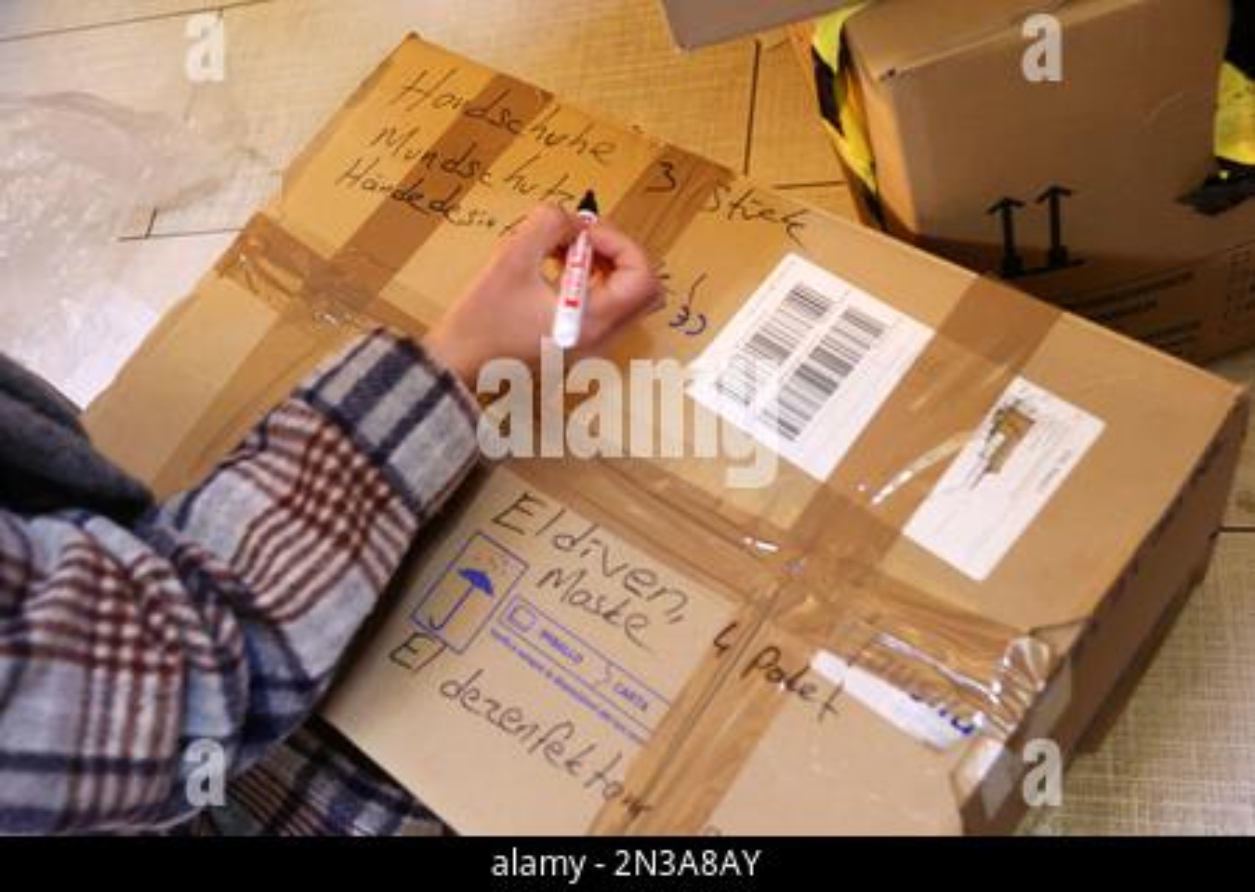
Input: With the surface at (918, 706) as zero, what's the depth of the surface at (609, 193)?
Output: ~17.5cm.
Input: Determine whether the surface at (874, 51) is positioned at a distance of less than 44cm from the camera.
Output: No.
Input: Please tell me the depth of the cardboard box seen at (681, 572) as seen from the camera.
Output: ~93.3cm.
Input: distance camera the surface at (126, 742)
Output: ~87.0cm.
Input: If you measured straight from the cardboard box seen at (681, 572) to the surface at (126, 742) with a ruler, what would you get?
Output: ~28.3cm.
